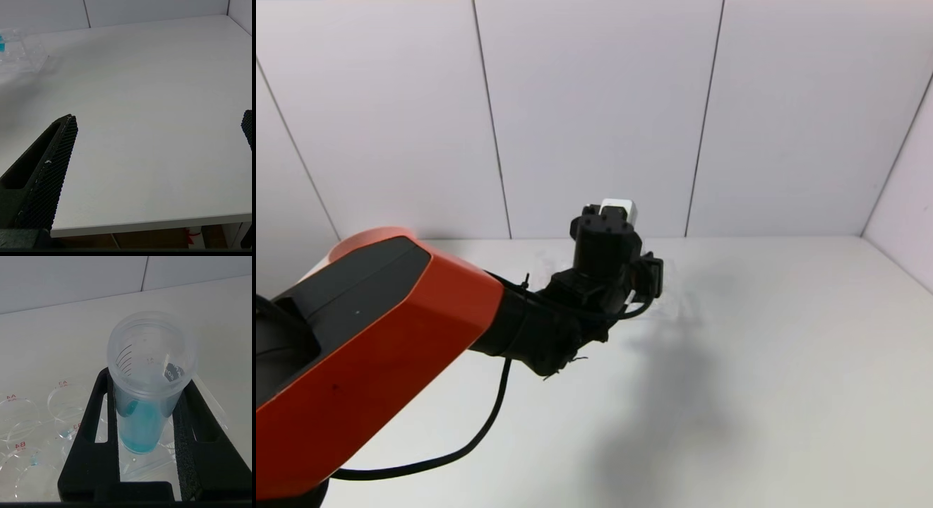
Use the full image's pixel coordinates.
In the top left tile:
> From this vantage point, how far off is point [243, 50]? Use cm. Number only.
51.6
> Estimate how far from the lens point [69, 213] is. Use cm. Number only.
26.4
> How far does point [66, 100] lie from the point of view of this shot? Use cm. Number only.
43.9
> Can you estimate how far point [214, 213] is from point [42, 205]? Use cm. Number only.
21.3
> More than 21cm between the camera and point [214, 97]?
yep
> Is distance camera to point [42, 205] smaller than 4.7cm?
nope
